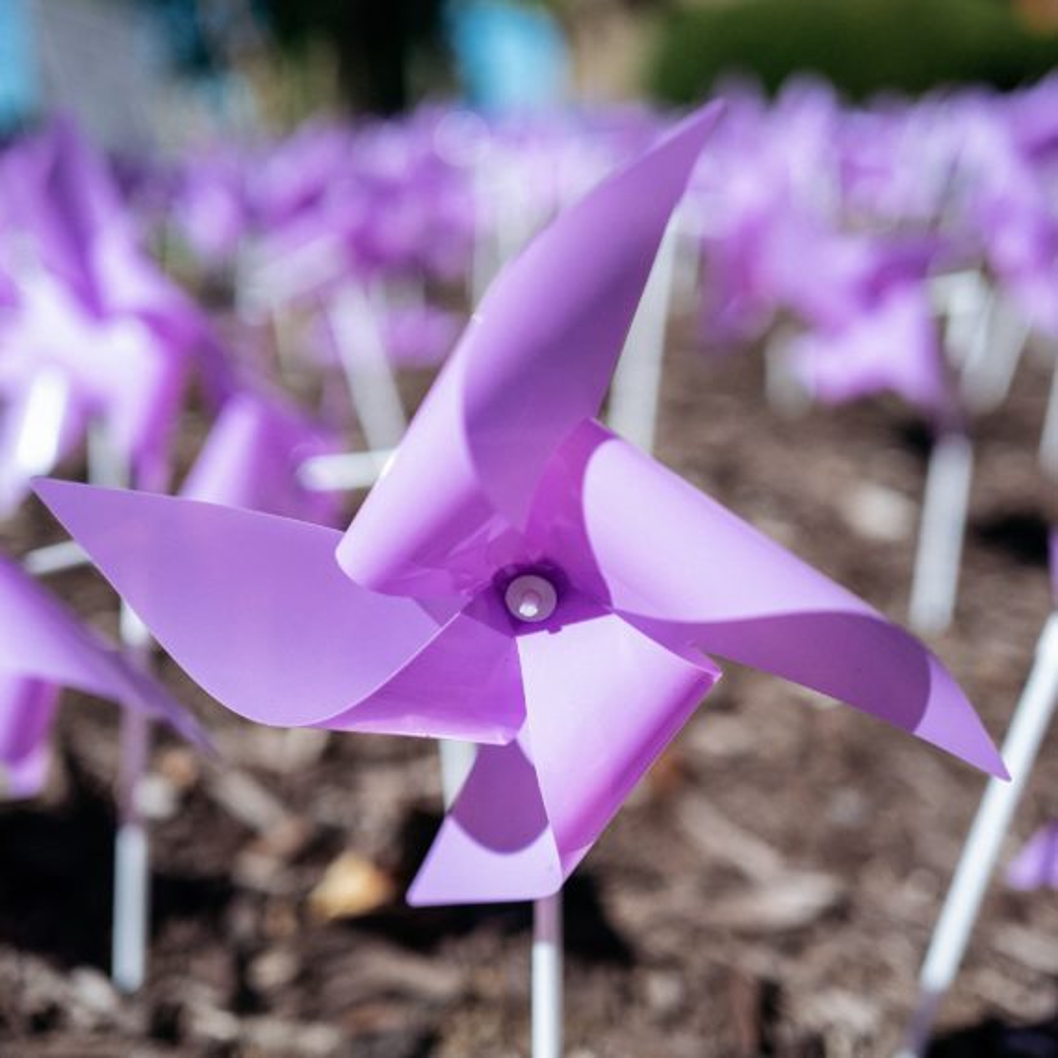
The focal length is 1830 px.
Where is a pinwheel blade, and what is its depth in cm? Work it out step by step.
Pixel: (522, 381)
Endpoints: (381, 589), (711, 106)
Size in the image = √((711 - 381)² + (589 - 106)²) = 585 px
Real size ≈ 7.7 cm
Distance from the camera = focal length × real size / size in the image = 1830 × 7.7 / 585 = 24.1 cm
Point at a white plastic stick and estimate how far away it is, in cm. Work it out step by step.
Pixel: (132, 769)
Endpoints: (104, 424), (132, 992)
Size in the image = √((132 - 104)² + (992 - 424)²) = 569 px
Real size ≈ 11.7 cm
Distance from the camera = focal length × real size / size in the image = 1830 × 11.7 / 569 = 37.6 cm
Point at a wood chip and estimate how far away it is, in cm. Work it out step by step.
Pixel: (351, 890)
Endpoints: (309, 903), (388, 877)
Size in the image = √((388 - 309)² + (903 - 877)²) = 83 px
Real size ≈ 2.0 cm
Distance from the camera = focal length × real size / size in the image = 1830 × 2.0 / 83 = 44.1 cm
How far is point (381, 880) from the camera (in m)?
0.432
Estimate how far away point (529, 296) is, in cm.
23.7
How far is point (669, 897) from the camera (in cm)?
43.8
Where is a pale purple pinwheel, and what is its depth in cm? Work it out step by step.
Pixel: (515, 576)
Endpoints: (114, 583), (916, 643)
Size in the image = √((916 - 114)² + (643 - 583)²) = 804 px
Real size ≈ 11.2 cm
Distance from the camera = focal length × real size / size in the image = 1830 × 11.2 / 804 = 25.5 cm
